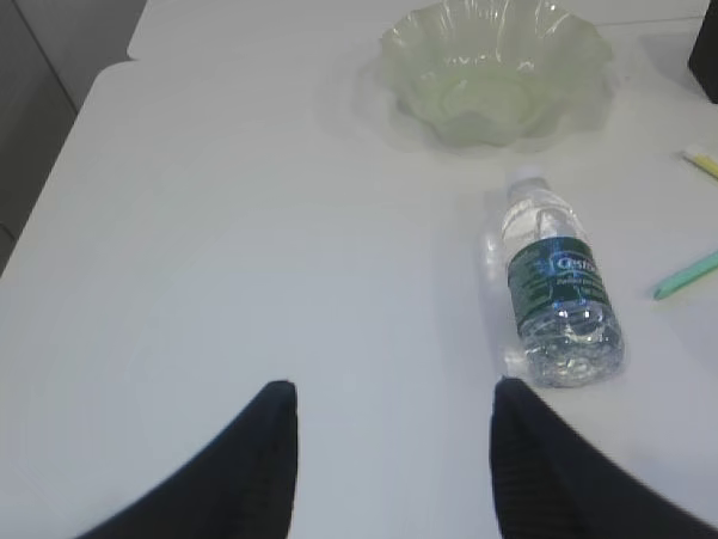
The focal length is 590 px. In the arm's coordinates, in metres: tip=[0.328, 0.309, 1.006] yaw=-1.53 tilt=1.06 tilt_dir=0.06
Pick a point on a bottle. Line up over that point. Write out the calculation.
Bottle: at (569, 331)
Spot straight below the gripper: below the picture
Gap right in the picture ≈ 0.103 m
Gap up in the picture ≈ 0.145 m
Picture right, in the arm's axes = (cos(yaw), sin(yaw)) = (cos(-1.53), sin(-1.53)) = (0.041, -0.999)
Picture up, in the arm's axes = (-sin(yaw), cos(yaw)) = (0.999, 0.041)
Move = gap right · picture right + gap up · picture up = 0.103 · (0.041, -0.999) + 0.145 · (0.999, 0.041) = (0.149, -0.097) m
New position = tip + move = (0.328, 0.309) + (0.149, -0.097) = (0.477, 0.212) m
Length of the move = √(0.149² + (-0.097)²) = 0.178 m
Lined up already (within 0.02 m)? 0.178 ≥ 0.02, so no
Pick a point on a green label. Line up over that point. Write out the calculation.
Green label: at (553, 271)
Spot straight below the gripper: below the picture
Gap right in the picture ≈ 0.100 m
Gap up in the picture ≈ 0.188 m
Picture right, in the arm's axes = (cos(yaw), sin(yaw)) = (cos(-1.53), sin(-1.53)) = (0.041, -0.999)
Picture up, in the arm's axes = (-sin(yaw), cos(yaw)) = (0.999, 0.041)
Move = gap right · picture right + gap up · picture up = 0.100 · (0.041, -0.999) + 0.188 · (0.999, 0.041) = (0.192, -0.092) m
New position = tip + move = (0.328, 0.309) + (0.192, -0.092) = (0.520, 0.217) m
Length of the move = √(0.192² + (-0.092)²) = 0.213 m
Lined up already (within 0.02 m)? 0.213 ≥ 0.02, so no
